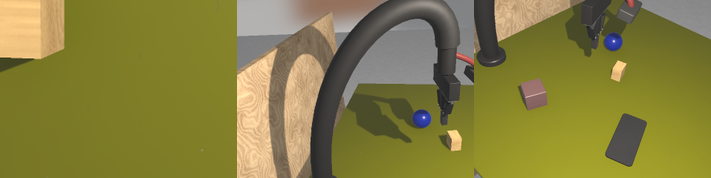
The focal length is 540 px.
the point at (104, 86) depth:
274 mm
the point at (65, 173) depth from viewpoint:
284 mm
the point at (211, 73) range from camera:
267 mm
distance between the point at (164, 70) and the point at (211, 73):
24 mm
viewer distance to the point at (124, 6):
266 mm
